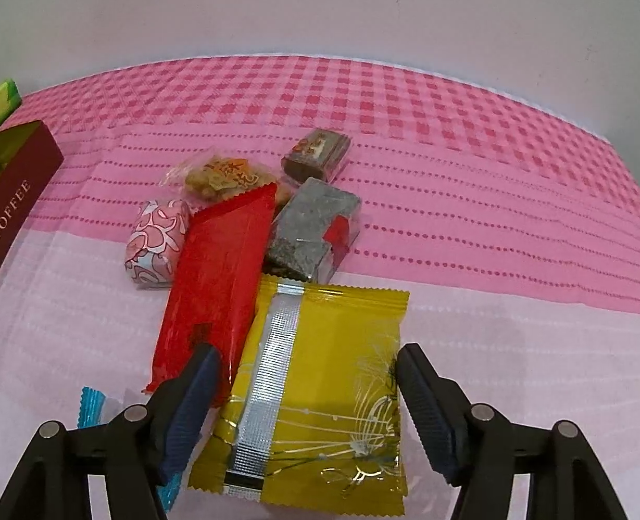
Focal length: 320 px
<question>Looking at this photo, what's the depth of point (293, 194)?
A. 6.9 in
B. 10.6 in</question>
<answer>A. 6.9 in</answer>
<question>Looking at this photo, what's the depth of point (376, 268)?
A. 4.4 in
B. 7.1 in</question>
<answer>B. 7.1 in</answer>
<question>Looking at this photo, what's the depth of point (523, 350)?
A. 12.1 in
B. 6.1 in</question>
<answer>B. 6.1 in</answer>
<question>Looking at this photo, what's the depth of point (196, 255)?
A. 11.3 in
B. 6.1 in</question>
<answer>B. 6.1 in</answer>
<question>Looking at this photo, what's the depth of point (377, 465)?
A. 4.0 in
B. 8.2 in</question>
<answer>A. 4.0 in</answer>
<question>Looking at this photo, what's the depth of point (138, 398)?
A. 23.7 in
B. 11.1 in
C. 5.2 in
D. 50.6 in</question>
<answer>C. 5.2 in</answer>
